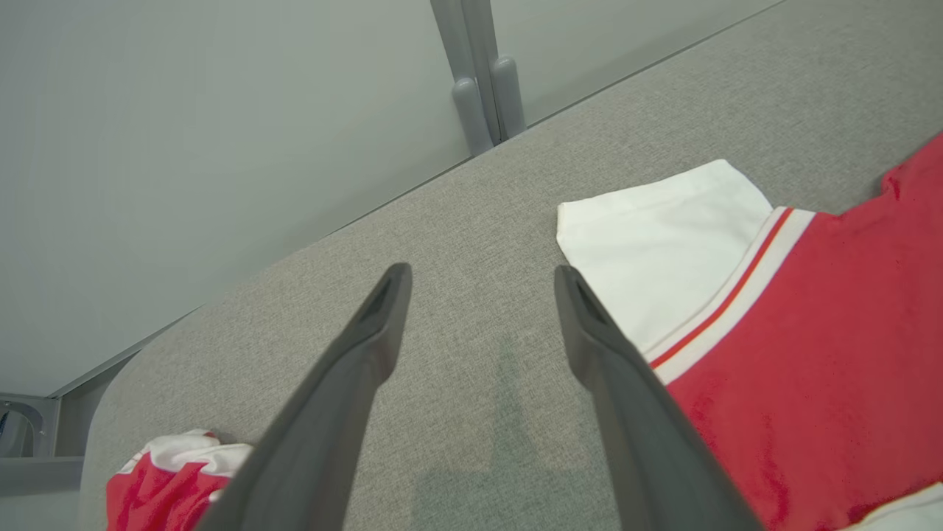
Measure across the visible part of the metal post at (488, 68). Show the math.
Real size ≈ 9.8 cm
Edge pixels: (453, 77), (514, 63)
Size in the image = √((514 − 453)² + (77 − 63)²) = 63 px
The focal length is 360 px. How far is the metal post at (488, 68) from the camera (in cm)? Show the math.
Distance = focal length × real size / size in the image = 360 × 9.8 / 63 = 56.0 cm
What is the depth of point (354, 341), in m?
0.077
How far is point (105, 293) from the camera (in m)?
0.556
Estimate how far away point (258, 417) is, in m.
0.232
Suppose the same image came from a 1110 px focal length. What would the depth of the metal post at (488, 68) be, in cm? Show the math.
Distance = focal length × real size / size in the image = 1110 × 9.8 / 63 = 172.7 cm
